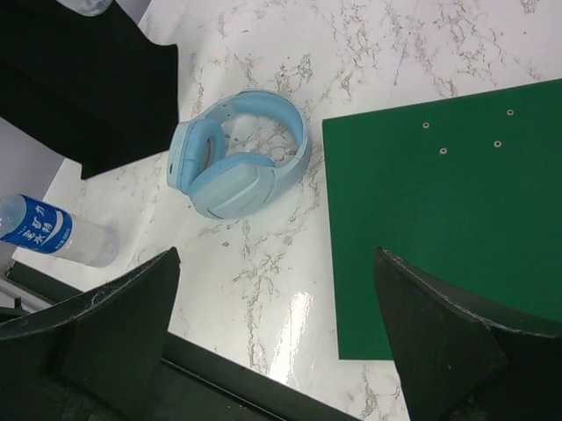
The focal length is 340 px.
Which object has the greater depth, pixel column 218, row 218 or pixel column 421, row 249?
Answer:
Pixel column 218, row 218 lies farther out.
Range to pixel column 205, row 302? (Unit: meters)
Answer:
I'd estimate 0.473 metres.
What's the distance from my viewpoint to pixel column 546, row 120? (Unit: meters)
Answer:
It's 0.346 metres away.
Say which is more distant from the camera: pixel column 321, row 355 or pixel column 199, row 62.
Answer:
The farther one is pixel column 199, row 62.
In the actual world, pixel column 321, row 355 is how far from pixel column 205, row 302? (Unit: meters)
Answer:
roughly 0.174 metres
